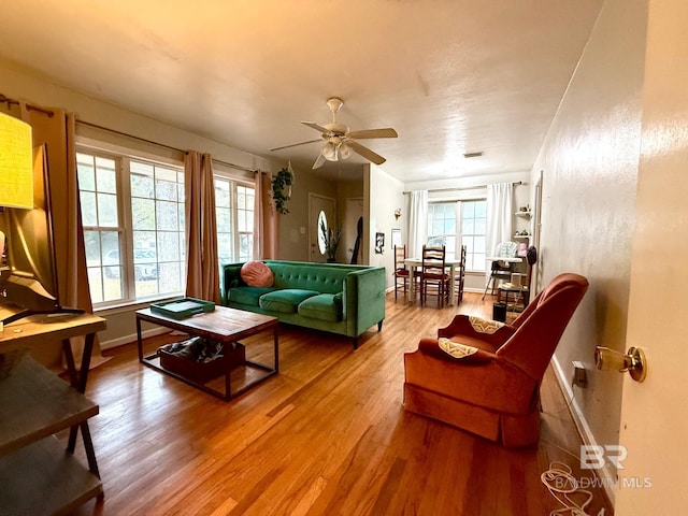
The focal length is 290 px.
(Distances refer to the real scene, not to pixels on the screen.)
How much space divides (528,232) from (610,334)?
4.72m

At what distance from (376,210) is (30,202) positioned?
4626mm

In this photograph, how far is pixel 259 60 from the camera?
6.98 ft

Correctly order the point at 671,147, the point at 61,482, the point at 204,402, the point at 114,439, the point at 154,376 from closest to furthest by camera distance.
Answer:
the point at 671,147, the point at 61,482, the point at 114,439, the point at 204,402, the point at 154,376

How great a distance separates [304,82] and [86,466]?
2.88 meters

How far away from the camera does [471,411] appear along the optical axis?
1.67 meters

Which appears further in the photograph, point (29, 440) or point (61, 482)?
point (61, 482)

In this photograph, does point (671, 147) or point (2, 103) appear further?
point (2, 103)

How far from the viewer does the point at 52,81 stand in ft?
8.04

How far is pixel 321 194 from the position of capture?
618 cm

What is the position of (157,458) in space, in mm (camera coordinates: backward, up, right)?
(-1506, -1054, -980)

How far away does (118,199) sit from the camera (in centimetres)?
307

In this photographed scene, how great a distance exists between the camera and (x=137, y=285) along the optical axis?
3.26 metres

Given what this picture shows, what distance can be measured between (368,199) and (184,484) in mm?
4424

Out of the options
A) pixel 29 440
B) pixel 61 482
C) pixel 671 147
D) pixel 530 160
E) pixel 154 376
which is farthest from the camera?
pixel 530 160

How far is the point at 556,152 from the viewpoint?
2.87 m

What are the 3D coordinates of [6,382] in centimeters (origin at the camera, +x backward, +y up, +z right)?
(-127, -55, -149)

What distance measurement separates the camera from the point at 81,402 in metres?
1.16

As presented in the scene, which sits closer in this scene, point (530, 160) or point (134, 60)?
point (134, 60)

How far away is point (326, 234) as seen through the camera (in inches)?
247

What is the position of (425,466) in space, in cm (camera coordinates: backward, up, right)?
(-147, -107, 42)

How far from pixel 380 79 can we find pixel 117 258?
3.20 m

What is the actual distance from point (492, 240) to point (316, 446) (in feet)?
17.8
